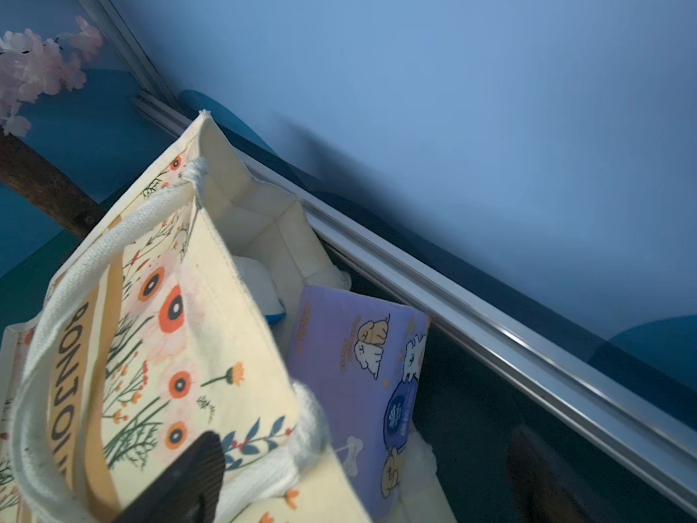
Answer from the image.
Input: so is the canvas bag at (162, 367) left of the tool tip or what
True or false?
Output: true
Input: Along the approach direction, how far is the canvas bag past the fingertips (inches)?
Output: The forward offset of the canvas bag from the gripper's fingertips along the tool axis is 3.5 in.
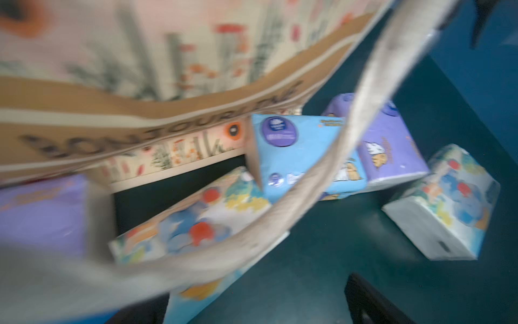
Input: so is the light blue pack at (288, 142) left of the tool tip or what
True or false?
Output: false
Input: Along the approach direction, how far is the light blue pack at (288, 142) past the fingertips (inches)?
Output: The forward offset of the light blue pack at (288, 142) from the gripper's fingertips along the tool axis is 5.3 in.
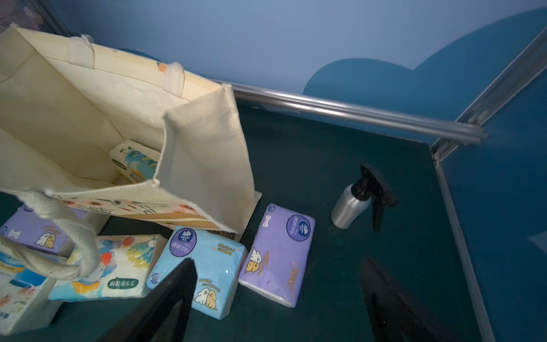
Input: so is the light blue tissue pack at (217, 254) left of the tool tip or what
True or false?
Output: true
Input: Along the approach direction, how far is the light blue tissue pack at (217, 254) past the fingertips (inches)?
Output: The forward offset of the light blue tissue pack at (217, 254) from the gripper's fingertips along the tool axis is 6.8 in.
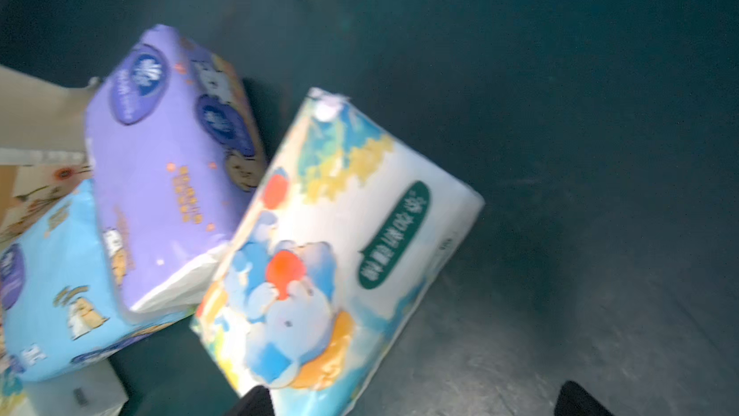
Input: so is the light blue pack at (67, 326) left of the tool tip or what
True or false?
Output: true
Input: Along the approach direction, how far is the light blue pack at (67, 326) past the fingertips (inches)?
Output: The forward offset of the light blue pack at (67, 326) from the gripper's fingertips along the tool axis is 3.7 in.
